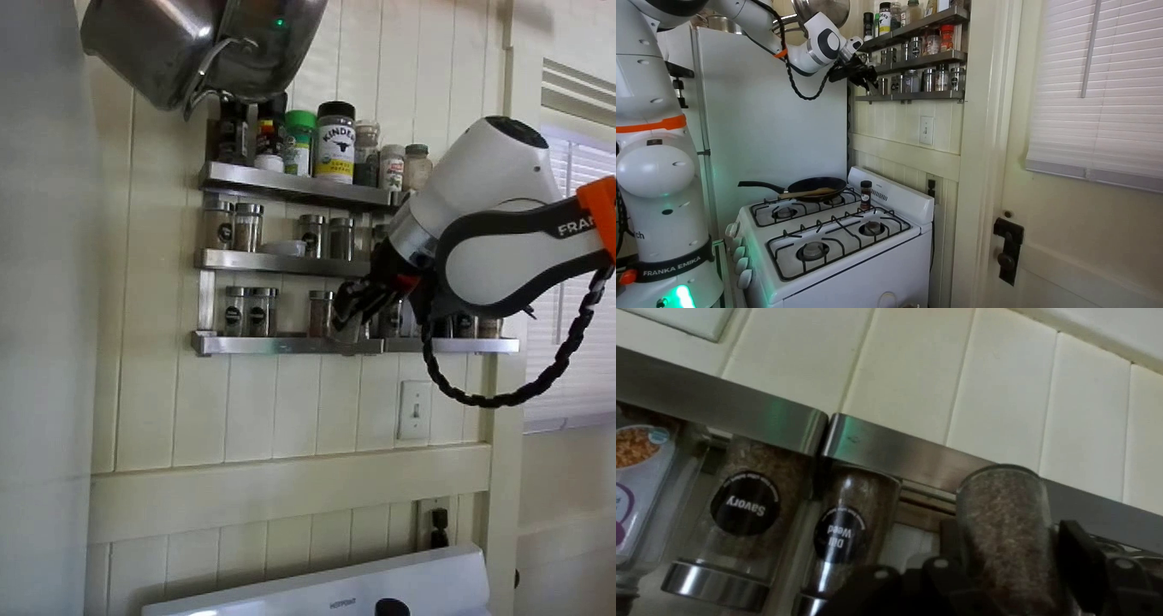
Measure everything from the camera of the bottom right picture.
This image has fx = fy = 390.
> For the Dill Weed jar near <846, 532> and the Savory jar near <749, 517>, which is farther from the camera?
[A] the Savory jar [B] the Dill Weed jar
[B]
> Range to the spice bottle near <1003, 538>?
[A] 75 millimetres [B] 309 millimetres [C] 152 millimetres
[C]
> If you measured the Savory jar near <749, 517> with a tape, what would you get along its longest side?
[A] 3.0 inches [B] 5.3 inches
[A]
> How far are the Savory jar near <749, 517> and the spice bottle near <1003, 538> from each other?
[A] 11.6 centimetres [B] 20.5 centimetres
[A]
